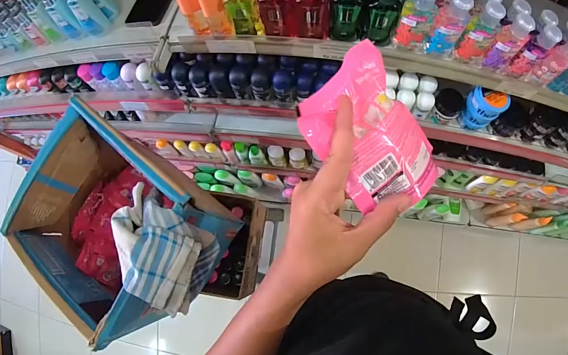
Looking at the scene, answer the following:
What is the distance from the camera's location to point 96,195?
625 mm

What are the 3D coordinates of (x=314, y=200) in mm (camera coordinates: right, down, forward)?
(22, 16, 253)

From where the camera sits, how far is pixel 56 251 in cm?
55.6

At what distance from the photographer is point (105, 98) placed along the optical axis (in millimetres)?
769

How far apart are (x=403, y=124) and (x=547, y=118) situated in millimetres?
507

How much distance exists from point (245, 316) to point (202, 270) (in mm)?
166

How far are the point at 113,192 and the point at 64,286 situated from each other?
23.7 cm

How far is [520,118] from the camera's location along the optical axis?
58.2 centimetres

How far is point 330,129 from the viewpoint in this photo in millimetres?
254

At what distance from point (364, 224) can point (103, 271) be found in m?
0.542

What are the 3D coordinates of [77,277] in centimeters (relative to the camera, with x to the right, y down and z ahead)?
(-37.8, 15.7, 53.1)

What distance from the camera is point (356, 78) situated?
0.271 meters

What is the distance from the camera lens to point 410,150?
0.874 ft

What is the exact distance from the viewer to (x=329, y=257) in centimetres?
27.0

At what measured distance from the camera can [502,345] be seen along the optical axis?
1277mm

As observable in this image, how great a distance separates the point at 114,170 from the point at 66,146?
0.170 metres

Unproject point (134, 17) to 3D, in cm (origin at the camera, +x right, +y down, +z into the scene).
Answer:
(-29.0, -30.1, 56.7)

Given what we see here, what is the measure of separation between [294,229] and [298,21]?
1.122ft
